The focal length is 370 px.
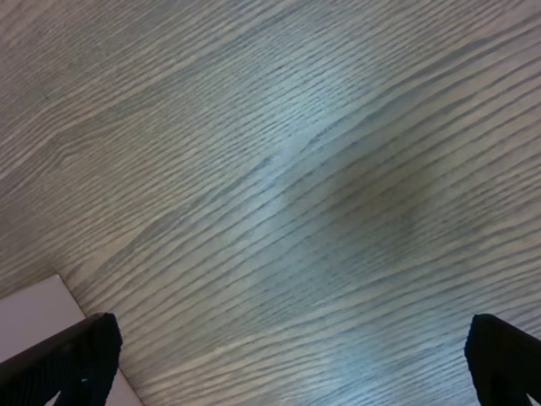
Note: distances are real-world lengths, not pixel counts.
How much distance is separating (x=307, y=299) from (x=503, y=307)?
0.15 metres

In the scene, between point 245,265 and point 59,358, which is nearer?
point 59,358

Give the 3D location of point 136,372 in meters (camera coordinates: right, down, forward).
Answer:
(-0.119, 0.152, 0.331)

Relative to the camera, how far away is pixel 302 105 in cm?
26.8

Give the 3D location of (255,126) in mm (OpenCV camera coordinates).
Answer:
(-11, -57, 277)

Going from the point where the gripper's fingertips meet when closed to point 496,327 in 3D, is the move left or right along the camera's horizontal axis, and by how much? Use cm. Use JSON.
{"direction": "right", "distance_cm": 4.6}

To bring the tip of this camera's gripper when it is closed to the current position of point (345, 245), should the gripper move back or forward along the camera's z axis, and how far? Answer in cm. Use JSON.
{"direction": "forward", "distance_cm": 18.4}

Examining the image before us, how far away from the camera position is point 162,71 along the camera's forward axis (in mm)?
283

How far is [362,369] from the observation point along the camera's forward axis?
292 mm

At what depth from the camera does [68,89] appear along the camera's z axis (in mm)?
300

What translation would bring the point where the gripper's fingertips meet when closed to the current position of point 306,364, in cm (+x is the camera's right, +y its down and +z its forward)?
(2.5, 9.9, 20.6)

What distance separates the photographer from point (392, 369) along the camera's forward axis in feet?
0.94

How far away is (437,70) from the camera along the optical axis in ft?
0.81

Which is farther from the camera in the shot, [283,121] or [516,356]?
[283,121]

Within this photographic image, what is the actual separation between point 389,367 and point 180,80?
10.95 inches

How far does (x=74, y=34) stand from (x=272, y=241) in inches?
8.84

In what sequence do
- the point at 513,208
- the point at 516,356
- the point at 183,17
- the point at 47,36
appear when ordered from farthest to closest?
the point at 47,36
the point at 183,17
the point at 513,208
the point at 516,356

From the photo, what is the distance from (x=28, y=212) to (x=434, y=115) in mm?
341

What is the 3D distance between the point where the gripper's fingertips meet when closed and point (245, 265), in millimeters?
204

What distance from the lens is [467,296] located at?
26.8 centimetres

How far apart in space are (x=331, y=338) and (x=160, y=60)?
0.26 metres

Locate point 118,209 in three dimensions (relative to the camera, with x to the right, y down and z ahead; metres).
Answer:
(-0.125, 0.005, 0.308)

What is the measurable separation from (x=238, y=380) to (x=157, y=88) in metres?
0.25

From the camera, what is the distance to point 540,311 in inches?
10.24

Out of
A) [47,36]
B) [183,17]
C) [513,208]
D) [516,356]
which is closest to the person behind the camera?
[516,356]

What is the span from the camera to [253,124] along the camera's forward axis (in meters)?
0.28

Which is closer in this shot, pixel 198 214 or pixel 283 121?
pixel 283 121
